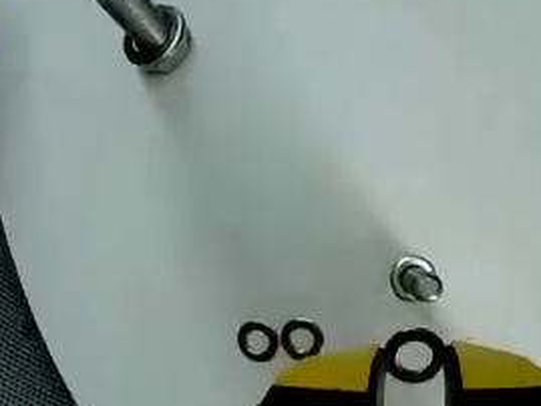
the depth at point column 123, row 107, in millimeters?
It's about 227 millimeters away.
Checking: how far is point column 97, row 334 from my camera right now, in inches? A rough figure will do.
Maybe 8 inches.
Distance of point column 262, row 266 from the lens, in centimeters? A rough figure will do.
Close to 19 centimeters.
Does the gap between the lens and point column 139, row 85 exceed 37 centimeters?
no
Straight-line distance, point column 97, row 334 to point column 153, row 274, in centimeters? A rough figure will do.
About 5 centimeters apart.
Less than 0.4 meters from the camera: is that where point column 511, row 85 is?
yes
